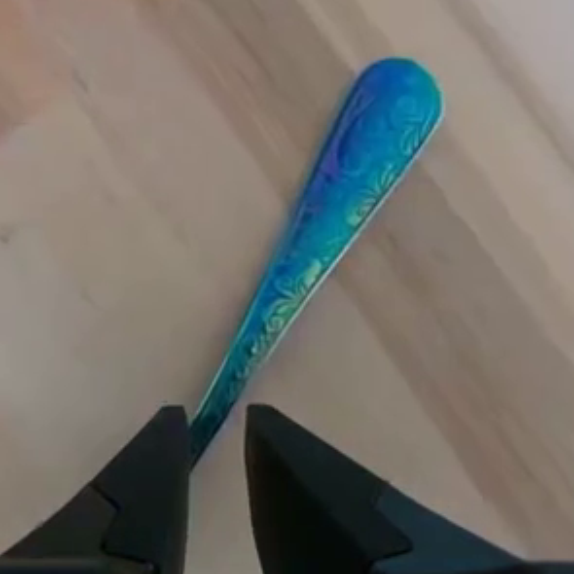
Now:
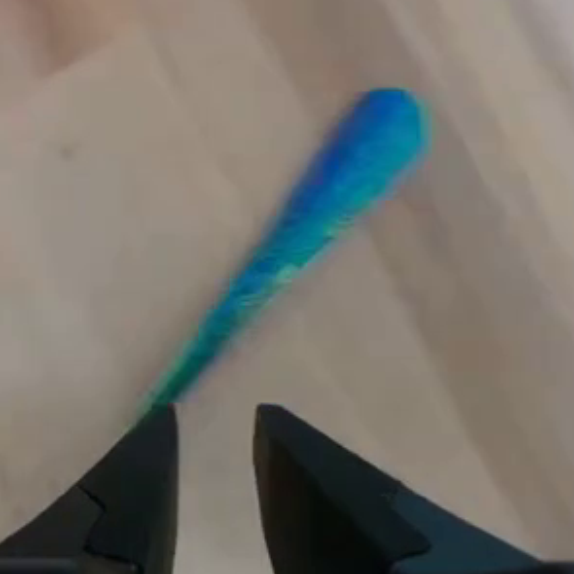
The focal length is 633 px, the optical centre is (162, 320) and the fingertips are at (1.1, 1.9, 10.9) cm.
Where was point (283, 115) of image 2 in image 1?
[234, 166]
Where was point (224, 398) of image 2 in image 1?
[220, 479]
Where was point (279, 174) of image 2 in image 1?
[239, 231]
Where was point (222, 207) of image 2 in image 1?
[185, 275]
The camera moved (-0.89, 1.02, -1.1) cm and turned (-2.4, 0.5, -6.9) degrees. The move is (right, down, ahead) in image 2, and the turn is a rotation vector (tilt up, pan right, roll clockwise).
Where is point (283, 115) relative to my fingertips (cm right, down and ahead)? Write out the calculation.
Same point in image 1: (234, 166)
Lens distortion: small
Without the rotation = (234, 166) rotated by (2.4, -0.5, 6.9) degrees = (249, 147)
Disparity in x = 249 - 283 = -34 px
Pixels from centre = 249 - 162 = 87 px
Depth = (focal length * move right - pixels from centre * move ahead) / disparity = (633 * (-0.89) - 87 * (-1.1)) / (-34) = (-563.37 - (-95.7)) / (-34) = -467.67 / (-34) = 13.8 cm
Right of the camera = (x - centre x) * depth / focal length = (283 - 162) * 13.8 / 633 = 2.6 cm
Down from the camera = (y - centre y) * depth / focal length = (115 - 320) * 13.8 / 633 = -4.5 cm
Offset = (right, down, depth) - fingertips = (2.6, -4.5, 13.8) - (1.1, 1.9, 10.9) = (1.5, -6.4, 2.9) cm
Between the fingers? no
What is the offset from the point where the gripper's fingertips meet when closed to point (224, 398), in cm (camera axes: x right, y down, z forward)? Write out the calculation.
Same point in image 1: (220, 479)
Lens distortion: small
Without the rotation = (220, 479) rotated by (2.4, -0.5, 6.9) degrees = (196, 456)
Disparity in y = 456 - 398 = 58 px
Pixels from centre = 456 - 320 = 136 px
Depth = (focal length * move down - pixels from centre * move ahead) / disparity = (633 * 1.02 - 136 * (-1.1)) / 58 = (645.66 - (-149.6)) / 58 = 795.26 / 58 = 13.7 cm
Right of the camera = (x - centre x) * depth / focal length = (224 - 162) * 13.7 / 633 = 1.3 cm
Down from the camera = (y - centre y) * depth / focal length = (398 - 320) * 13.7 / 633 = 1.7 cm
Offset = (right, down, depth) - fingertips = (1.3, 1.7, 13.7) - (1.1, 1.9, 10.9) = (0.2, -0.2, 2.8) cm
Between the fingers? no
